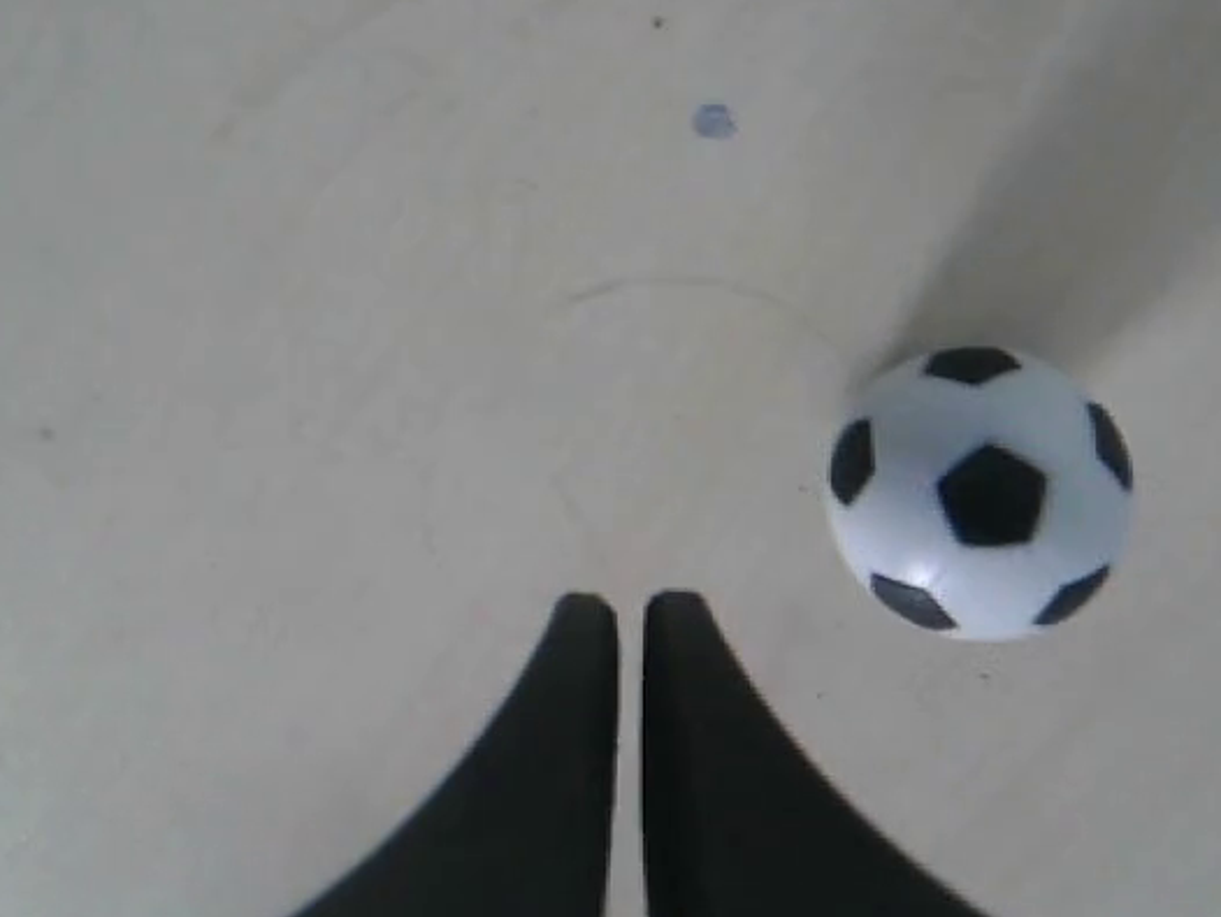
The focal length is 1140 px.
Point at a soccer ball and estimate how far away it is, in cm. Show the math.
Pixel: (980, 493)
Opposite edges: (855, 417), (1109, 572)
Size in pixels = √((1109 − 855)² + (572 − 417)²) = 298 px
True size ≈ 3.2 cm
Depth = focal length × true size / size in pixels = 1140 × 3.2 / 298 = 12.2 cm
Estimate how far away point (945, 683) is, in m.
0.18
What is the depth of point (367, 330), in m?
0.13
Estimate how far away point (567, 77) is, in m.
0.13
